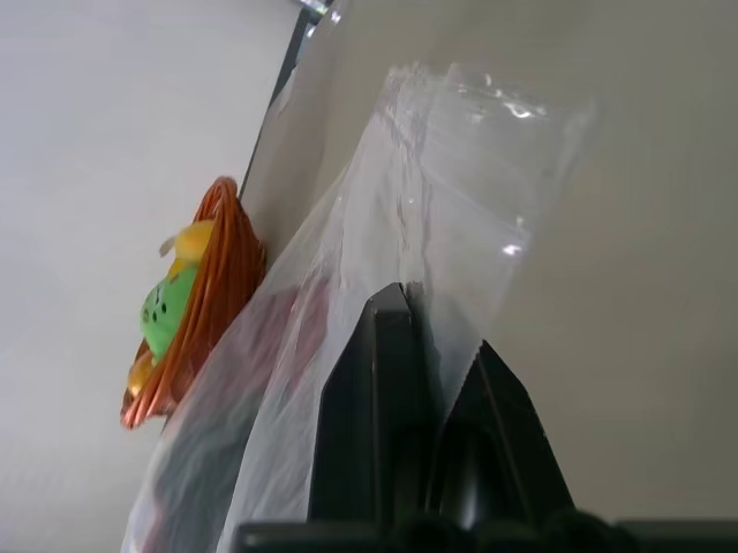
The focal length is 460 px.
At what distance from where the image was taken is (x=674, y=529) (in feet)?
0.165

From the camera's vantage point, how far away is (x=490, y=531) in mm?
53

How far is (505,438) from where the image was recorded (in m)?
0.061

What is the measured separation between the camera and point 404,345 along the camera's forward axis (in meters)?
0.069

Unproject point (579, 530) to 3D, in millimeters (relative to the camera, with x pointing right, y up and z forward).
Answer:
(25, -30, 52)

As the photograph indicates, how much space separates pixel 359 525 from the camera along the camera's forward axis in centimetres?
5.2

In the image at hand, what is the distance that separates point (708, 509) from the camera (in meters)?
0.094

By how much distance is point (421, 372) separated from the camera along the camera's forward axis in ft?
0.221

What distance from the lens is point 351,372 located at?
2.64 inches

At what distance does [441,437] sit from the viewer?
64 millimetres
